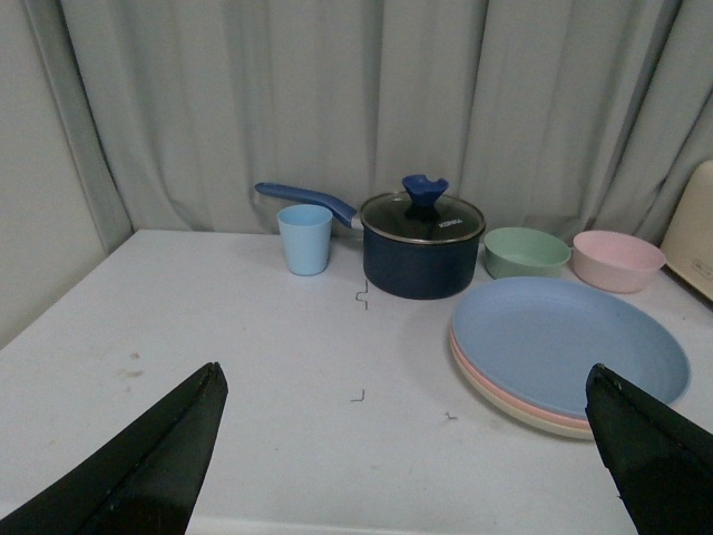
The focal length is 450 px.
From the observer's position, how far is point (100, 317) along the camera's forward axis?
54.9 cm

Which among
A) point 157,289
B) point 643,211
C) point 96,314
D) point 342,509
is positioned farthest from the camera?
point 643,211

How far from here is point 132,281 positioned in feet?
2.026

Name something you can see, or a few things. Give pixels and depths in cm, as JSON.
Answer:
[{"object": "blue plate", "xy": [568, 340], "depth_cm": 50.1}]

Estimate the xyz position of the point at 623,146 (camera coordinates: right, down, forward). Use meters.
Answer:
(0.382, -0.183, 0.632)

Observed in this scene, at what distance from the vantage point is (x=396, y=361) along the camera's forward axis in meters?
0.482

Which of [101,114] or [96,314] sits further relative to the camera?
[101,114]

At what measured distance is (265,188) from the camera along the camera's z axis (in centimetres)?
67.3

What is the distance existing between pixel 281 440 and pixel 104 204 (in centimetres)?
48.8

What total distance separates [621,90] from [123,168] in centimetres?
70.8

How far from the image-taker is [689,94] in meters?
0.566

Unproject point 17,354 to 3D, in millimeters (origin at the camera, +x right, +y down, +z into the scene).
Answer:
(-375, 89, 486)

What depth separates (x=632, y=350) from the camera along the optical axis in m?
0.473

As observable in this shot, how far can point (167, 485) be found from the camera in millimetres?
76

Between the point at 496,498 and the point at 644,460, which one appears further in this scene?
the point at 496,498

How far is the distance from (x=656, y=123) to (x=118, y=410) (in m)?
0.734

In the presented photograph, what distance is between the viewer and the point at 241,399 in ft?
1.425

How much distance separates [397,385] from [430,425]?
5.7 cm
